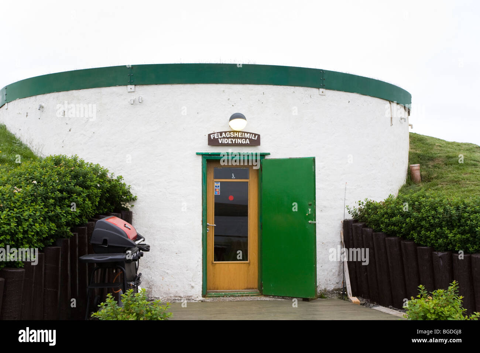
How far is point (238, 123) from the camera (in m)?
5.957
